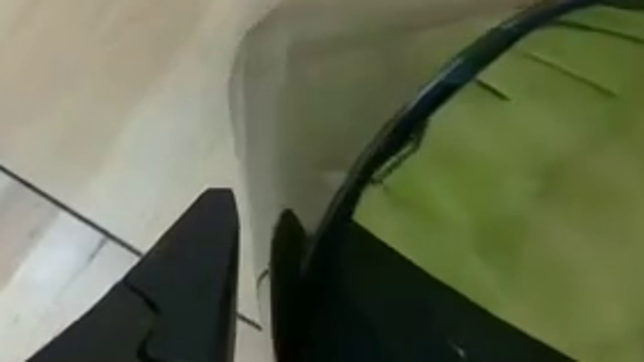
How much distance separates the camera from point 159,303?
70 mm

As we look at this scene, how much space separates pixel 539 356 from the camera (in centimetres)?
6.8

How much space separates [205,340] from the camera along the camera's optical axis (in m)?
0.065

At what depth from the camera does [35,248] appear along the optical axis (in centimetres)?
27.0

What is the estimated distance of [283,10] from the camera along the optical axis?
0.222 metres

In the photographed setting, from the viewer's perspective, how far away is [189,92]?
0.733 ft

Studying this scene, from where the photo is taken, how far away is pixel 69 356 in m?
0.061

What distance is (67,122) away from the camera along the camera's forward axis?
220 millimetres

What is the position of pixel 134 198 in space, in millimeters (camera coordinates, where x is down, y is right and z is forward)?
(5, -60, 232)

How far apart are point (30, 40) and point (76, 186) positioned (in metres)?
0.049

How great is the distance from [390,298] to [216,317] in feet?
0.057

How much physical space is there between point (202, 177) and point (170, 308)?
0.547 ft

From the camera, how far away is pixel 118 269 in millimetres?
280

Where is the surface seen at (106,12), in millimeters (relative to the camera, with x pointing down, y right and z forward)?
(-50, -64, 211)

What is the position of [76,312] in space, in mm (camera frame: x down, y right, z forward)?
(51, -95, 282)
